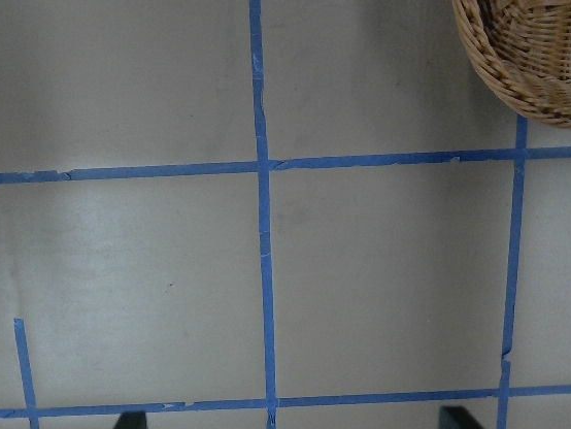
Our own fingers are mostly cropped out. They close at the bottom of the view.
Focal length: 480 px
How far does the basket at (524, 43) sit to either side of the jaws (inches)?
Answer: 8.6 inches to the right.
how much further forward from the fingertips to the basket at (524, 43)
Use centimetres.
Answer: Approximately 26.5 centimetres.
